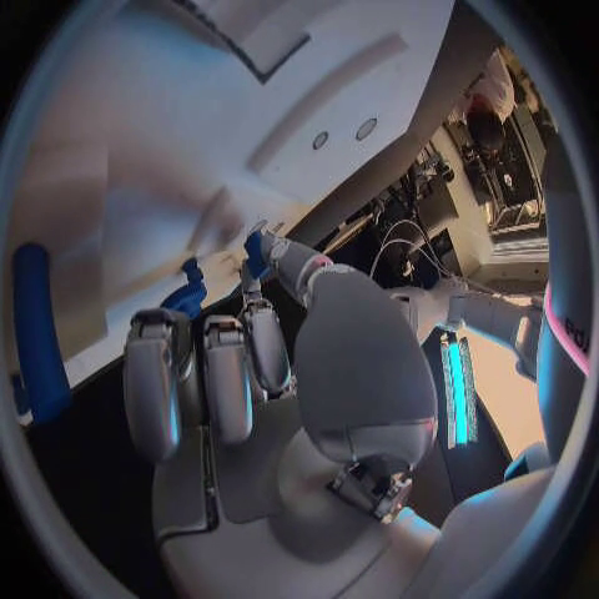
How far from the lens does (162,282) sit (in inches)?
4.44

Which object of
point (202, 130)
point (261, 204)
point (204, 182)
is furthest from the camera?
point (261, 204)

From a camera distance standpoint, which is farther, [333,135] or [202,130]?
[333,135]

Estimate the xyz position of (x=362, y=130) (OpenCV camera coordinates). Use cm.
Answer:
(5.3, -10.7, 10.0)

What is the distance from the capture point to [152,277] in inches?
3.79

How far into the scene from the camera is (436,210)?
105.1 cm

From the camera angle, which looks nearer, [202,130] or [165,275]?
[202,130]

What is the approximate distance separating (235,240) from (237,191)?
49 mm

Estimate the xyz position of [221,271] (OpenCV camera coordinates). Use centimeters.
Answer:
(-9.0, -2.8, 19.3)

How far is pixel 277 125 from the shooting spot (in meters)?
0.069

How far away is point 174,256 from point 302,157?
0.343ft

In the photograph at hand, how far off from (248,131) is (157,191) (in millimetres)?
47

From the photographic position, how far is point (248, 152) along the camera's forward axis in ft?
0.242

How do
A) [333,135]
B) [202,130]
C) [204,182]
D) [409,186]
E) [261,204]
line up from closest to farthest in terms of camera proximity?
[202,130] → [204,182] → [333,135] → [261,204] → [409,186]

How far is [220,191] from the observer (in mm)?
83

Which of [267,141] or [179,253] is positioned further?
[179,253]

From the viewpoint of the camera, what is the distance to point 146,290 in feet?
0.328

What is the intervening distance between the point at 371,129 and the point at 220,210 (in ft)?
0.427

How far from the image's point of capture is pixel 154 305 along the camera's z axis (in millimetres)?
125

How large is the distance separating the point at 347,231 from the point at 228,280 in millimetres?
1338

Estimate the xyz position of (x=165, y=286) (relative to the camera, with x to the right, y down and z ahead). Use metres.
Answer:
(-0.112, -0.009, 0.120)

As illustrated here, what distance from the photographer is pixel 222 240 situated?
0.405 ft

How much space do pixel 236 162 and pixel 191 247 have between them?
2.51 inches
